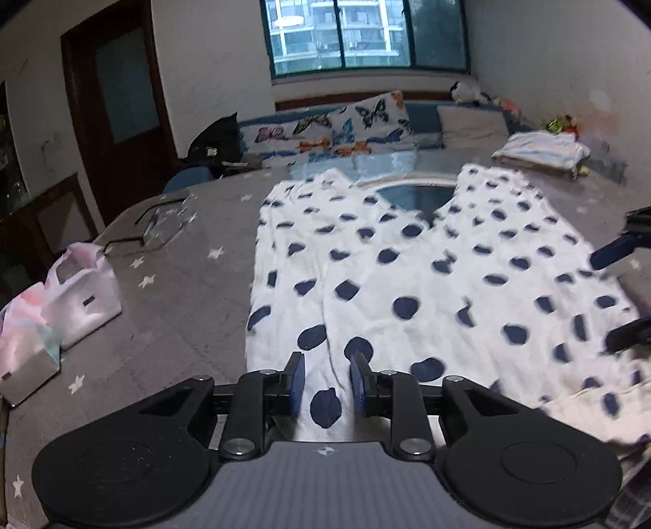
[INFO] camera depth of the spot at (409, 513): 42 millimeters.
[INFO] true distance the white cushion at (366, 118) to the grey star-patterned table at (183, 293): 1915 millimeters.
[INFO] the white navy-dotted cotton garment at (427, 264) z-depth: 246 millimeters.
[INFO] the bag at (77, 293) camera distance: 222 millimeters.
